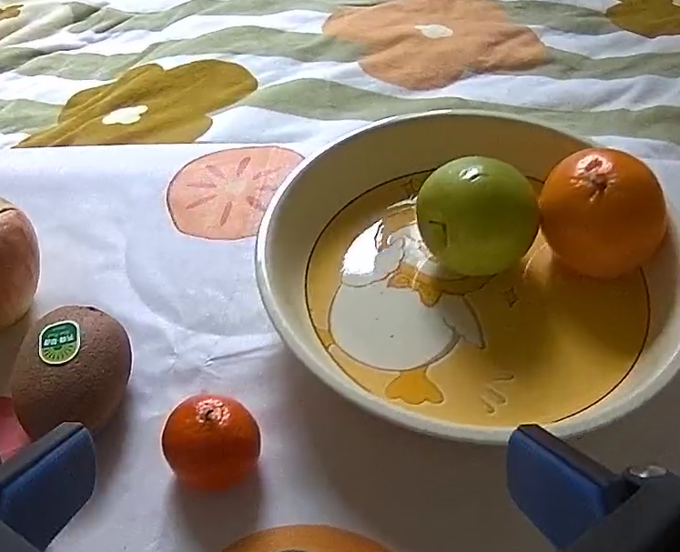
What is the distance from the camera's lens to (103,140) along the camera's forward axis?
71.4 cm

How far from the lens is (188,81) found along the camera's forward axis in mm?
788

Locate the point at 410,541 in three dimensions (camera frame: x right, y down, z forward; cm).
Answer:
(2.7, 9.7, 23.5)

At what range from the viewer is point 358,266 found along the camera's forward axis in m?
0.322

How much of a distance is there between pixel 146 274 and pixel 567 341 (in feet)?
0.671

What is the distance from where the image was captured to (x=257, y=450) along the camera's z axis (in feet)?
0.814

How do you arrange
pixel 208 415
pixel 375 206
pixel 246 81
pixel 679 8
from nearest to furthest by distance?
pixel 208 415 < pixel 375 206 < pixel 246 81 < pixel 679 8

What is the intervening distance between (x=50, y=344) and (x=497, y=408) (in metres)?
0.182

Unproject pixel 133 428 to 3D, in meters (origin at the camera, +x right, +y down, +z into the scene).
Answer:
(-0.086, 0.065, 0.272)

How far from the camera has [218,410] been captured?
24.4cm

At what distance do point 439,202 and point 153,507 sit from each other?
0.571ft

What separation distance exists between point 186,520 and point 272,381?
2.82 inches

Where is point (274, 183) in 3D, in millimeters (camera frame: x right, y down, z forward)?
(-36, -52, 376)

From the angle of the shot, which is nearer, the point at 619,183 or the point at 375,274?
the point at 619,183

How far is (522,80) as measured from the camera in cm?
78.0

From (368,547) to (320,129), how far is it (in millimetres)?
537

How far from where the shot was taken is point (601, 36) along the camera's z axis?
2.787 feet

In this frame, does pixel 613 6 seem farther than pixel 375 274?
Yes

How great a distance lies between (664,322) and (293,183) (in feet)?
0.600

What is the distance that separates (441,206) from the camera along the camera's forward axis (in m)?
0.292

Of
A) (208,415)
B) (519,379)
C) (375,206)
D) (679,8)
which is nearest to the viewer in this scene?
(208,415)

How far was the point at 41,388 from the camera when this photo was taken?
0.247 m
